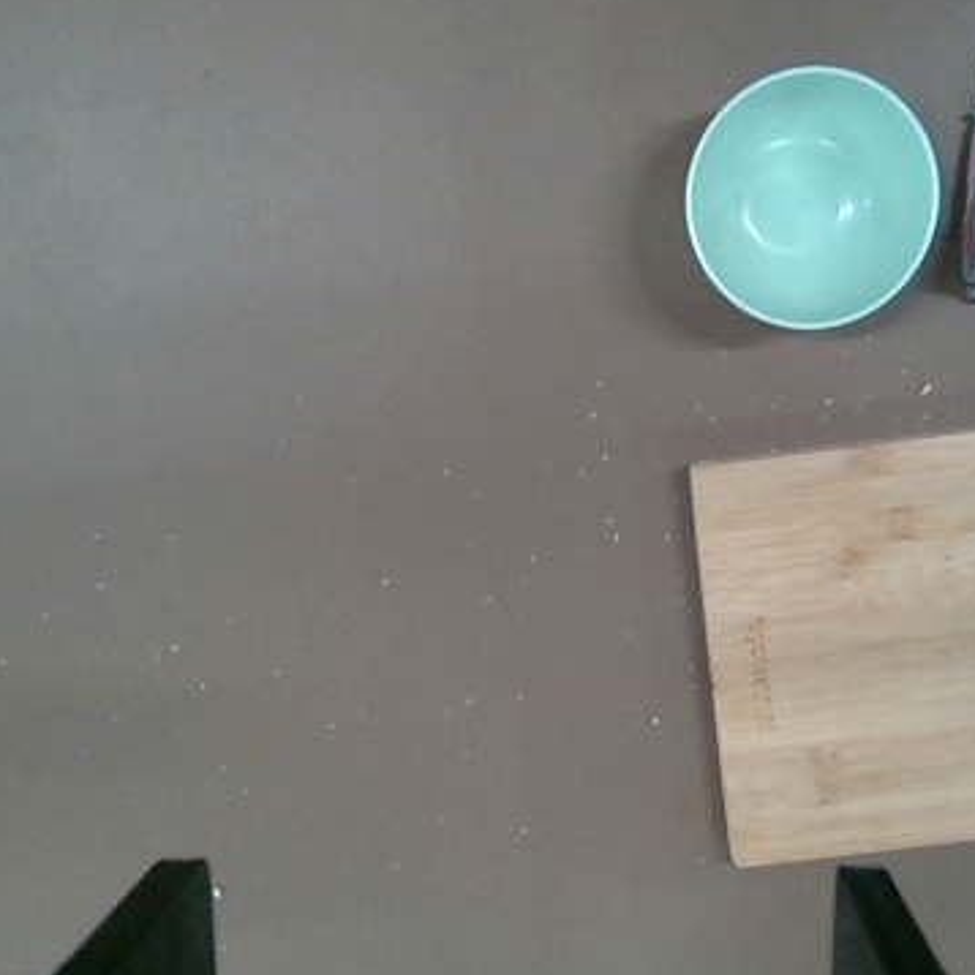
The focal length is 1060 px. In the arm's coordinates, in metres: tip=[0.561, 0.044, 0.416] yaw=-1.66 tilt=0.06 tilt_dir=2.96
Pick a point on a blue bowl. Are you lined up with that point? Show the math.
Blue bowl: pixel (810, 178)
Going straight down, the gripper lands at: (580, 479)
Offset right in the picture ≈ 0.119 m
Offset up in the picture ≈ 0.155 m
Picture right, in the arm's axes = (cos(yaw), sin(yaw)) = (cos(-1.66), sin(-1.66)) = (-0.089, -0.996)
Picture up, in the arm's axes = (-sin(yaw), cos(yaw)) = (0.996, -0.089)
Move = offset right × picture right + offset up × picture up = 0.119 × (-0.089, -0.996) + 0.155 × (0.996, -0.089) = (0.144, -0.132) m
Goal = tip + move = (0.561, 0.044) + (0.144, -0.132) = (0.705, -0.088) m
Distance to move = √(0.144² + (-0.132)²) = 0.195 m
Lined up (within 0.02 m)? 0.195 ≥ 0.02, so no
